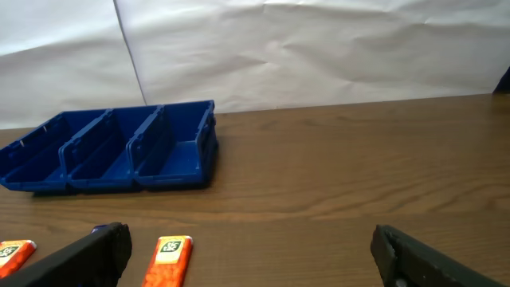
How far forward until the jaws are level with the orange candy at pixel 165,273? about 9.0 cm
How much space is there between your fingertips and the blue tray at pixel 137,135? about 32.4 cm
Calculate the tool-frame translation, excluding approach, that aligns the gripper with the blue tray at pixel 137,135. 17.2 cm to the left, 9.0 cm down
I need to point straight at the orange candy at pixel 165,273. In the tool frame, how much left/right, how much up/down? 8.9 cm to the left, 15.7 cm down
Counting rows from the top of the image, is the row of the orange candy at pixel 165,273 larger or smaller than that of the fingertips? larger
